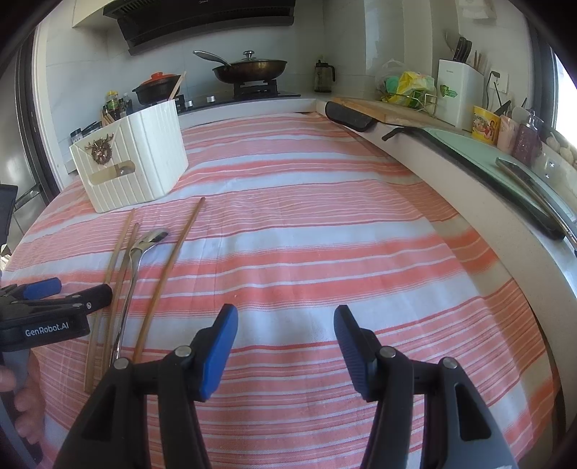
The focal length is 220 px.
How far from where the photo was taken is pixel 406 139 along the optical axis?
9.97 inches

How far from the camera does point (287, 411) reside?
0.092m

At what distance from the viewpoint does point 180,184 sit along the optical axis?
0.919 feet

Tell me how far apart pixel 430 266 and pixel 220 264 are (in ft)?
0.564

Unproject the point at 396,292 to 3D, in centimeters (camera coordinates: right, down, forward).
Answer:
(7.9, 3.1, 14.1)

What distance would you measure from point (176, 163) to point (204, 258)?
196 millimetres

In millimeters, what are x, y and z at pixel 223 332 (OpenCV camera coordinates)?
(-27, 37, 91)

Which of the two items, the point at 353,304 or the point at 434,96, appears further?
the point at 434,96

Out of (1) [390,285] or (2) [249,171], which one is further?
(2) [249,171]

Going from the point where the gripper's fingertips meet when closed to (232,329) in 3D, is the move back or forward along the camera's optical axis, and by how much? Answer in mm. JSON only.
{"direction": "back", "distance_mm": 25}

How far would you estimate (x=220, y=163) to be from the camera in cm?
31.5

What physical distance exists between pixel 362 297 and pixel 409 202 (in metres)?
0.149

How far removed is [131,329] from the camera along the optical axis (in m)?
0.126

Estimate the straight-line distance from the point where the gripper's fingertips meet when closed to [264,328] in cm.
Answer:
1.8

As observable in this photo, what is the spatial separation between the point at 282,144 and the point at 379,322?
342 millimetres

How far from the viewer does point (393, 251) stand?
0.170 metres

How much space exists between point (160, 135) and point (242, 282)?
0.743 feet

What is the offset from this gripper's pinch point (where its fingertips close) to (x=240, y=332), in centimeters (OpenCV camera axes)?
(-2.8, 1.5, -0.2)

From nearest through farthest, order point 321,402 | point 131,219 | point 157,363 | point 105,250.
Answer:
point 157,363 < point 321,402 < point 105,250 < point 131,219

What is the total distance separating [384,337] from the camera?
11.9cm

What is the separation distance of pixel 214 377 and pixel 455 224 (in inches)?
10.12

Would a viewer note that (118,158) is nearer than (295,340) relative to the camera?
No

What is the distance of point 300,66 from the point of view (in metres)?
0.901

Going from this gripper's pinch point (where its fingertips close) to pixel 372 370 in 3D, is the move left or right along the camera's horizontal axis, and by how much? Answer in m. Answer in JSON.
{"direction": "right", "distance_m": 0.030}

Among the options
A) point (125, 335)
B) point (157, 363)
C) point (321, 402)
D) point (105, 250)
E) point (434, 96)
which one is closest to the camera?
point (157, 363)

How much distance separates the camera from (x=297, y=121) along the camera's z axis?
52.3cm

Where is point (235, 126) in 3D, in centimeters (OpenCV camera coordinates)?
(-13.3, -33.4, 52.6)
